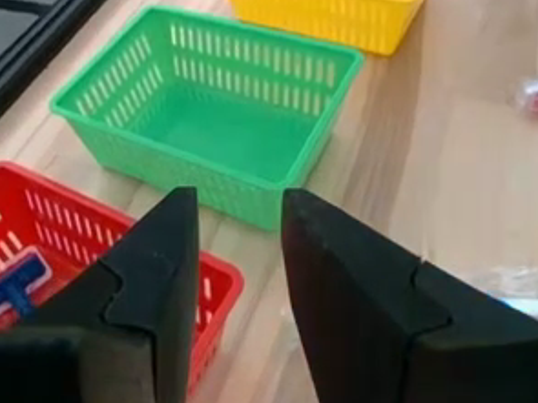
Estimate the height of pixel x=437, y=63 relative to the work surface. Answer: 0.000 m
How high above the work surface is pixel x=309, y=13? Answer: 0.026 m
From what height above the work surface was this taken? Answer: 0.275 m
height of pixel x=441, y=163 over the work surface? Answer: 0.000 m
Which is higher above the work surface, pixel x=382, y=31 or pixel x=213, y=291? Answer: pixel x=213, y=291
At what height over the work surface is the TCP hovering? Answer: 0.184 m
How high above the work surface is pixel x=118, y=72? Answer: 0.039 m
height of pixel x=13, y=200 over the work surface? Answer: 0.039 m
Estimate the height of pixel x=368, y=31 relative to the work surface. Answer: 0.020 m
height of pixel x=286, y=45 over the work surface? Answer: 0.052 m
